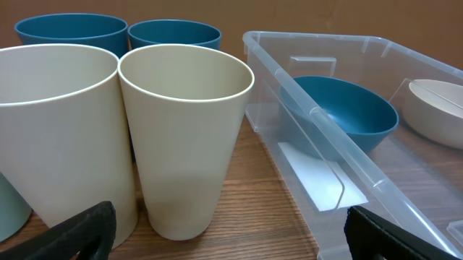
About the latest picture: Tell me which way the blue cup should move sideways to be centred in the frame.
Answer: Right
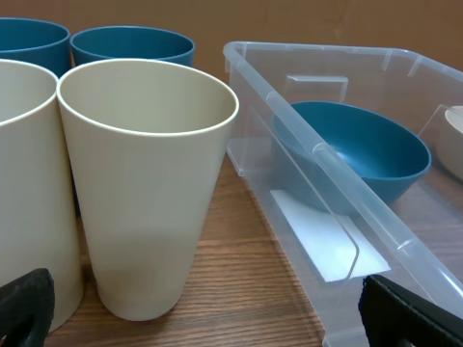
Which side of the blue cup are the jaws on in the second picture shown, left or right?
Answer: Right
